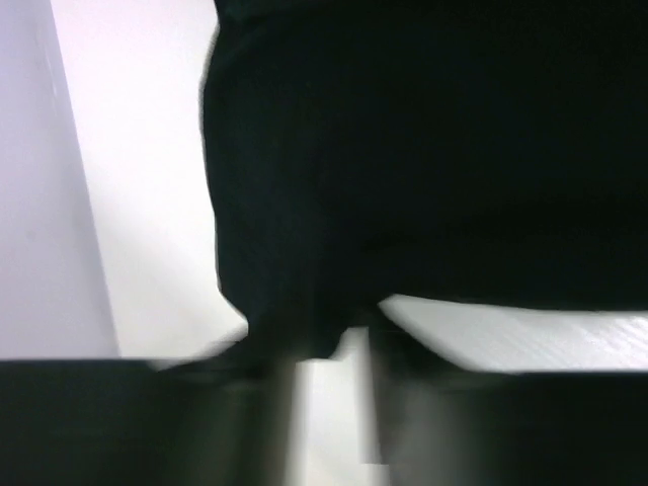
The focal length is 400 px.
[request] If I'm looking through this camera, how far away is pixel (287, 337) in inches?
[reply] Roughly 3.6 inches.
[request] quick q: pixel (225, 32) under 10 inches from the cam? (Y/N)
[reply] Y
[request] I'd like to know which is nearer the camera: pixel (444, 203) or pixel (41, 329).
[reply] That would be pixel (444, 203).
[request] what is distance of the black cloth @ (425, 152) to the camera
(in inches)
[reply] Looks like 4.9 inches.
